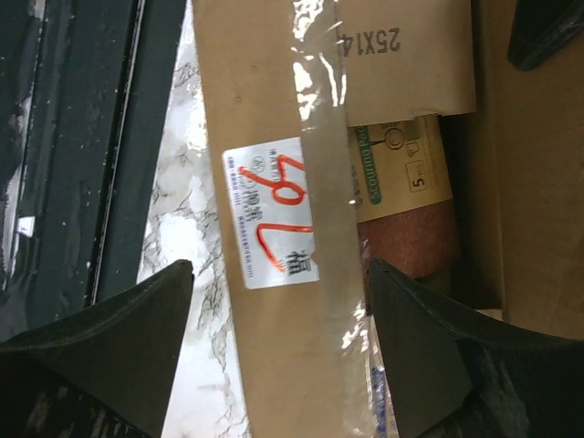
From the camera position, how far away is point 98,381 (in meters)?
0.077

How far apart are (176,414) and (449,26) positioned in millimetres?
335

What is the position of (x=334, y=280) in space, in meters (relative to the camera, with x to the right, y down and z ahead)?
(0.021, 0.031, 0.188)

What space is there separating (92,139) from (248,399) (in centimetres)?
22.3

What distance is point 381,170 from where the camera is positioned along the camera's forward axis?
0.657 ft

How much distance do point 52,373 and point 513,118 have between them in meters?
0.182

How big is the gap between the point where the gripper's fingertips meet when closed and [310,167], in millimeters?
60

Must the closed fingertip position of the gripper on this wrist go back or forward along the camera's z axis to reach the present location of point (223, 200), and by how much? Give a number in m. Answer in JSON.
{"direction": "forward", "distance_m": 0.040}

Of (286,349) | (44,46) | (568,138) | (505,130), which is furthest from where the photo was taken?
(44,46)

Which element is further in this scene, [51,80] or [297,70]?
[51,80]

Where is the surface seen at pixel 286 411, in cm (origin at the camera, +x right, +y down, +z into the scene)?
(-0.4, 10.5, 19.7)

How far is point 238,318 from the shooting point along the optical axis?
19.4 cm

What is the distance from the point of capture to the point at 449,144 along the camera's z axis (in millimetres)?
230

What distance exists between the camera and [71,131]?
274mm

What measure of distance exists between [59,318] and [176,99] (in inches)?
7.83

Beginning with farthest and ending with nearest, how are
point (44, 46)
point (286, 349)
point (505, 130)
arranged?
1. point (44, 46)
2. point (286, 349)
3. point (505, 130)

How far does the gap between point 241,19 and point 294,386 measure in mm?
194

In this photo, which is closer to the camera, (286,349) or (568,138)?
(568,138)

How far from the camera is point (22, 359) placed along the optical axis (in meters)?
0.056

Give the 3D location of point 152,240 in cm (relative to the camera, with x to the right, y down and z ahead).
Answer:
(-11.2, 1.5, 28.3)

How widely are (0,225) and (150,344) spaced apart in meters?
0.253

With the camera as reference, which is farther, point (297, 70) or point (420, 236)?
point (420, 236)

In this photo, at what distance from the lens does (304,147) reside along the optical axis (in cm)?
18.2

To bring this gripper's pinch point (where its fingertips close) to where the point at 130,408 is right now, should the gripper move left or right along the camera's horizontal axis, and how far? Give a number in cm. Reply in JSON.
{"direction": "left", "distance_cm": 3.6}

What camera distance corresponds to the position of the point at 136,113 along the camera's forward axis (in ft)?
0.907

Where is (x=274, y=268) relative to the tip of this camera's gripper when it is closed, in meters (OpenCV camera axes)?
(-0.005, 0.006, 0.040)

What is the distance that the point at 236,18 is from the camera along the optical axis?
17.9cm
